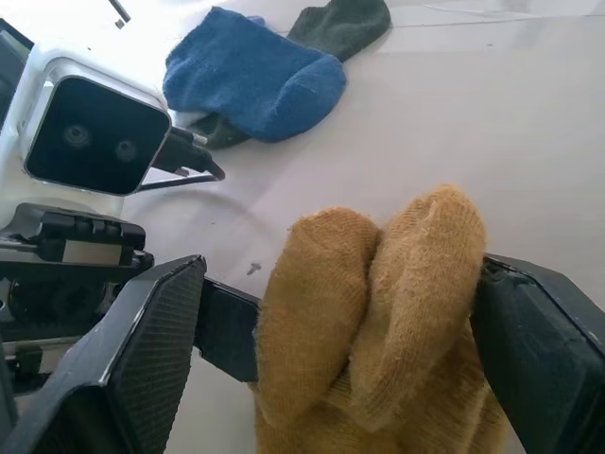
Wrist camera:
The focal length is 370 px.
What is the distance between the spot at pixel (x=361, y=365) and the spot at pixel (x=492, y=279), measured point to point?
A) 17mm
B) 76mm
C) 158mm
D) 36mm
D)
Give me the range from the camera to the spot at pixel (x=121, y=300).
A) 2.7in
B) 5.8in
A)
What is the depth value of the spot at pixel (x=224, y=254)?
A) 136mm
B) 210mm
B)
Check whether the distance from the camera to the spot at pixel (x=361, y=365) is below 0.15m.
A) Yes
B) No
A)
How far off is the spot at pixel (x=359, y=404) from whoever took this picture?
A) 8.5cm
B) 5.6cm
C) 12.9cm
A)
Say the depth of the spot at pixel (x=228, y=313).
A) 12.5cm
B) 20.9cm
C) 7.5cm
A)
